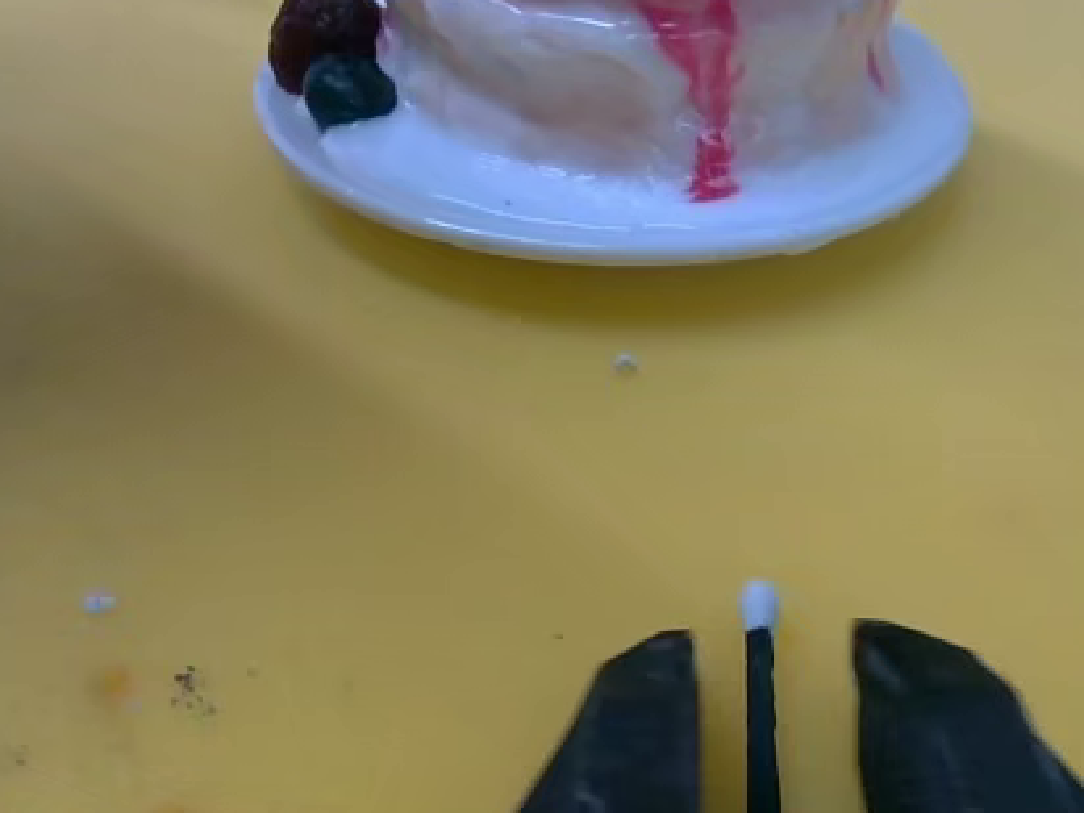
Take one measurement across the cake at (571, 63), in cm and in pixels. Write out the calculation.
Actual size ≈ 8.3 cm
Endpoints: (380, 63), (890, 63)
Apparent size = 890 - 380 = 510 px
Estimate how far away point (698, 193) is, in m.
0.151
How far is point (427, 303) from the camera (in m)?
0.153
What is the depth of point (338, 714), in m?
0.102
